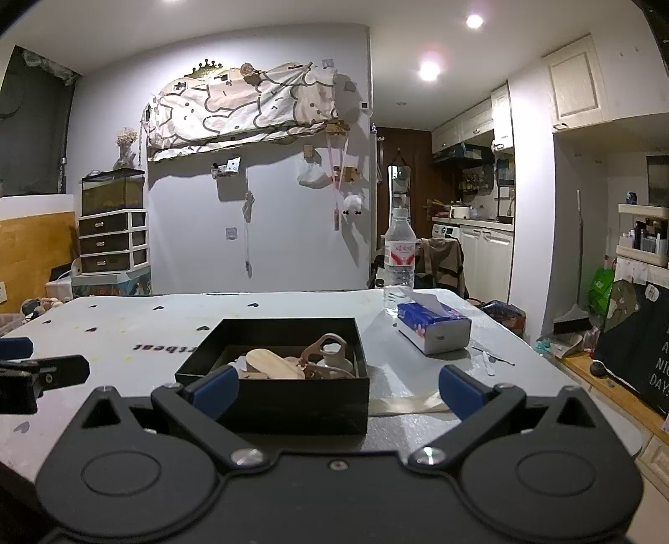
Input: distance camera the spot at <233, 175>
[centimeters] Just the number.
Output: 133.2
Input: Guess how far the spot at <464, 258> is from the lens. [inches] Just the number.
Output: 102.2
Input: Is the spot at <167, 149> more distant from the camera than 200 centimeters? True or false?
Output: false
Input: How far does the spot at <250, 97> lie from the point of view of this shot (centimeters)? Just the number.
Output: 121.9
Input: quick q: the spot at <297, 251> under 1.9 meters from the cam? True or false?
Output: true
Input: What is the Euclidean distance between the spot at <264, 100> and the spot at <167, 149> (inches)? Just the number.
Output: 20.6
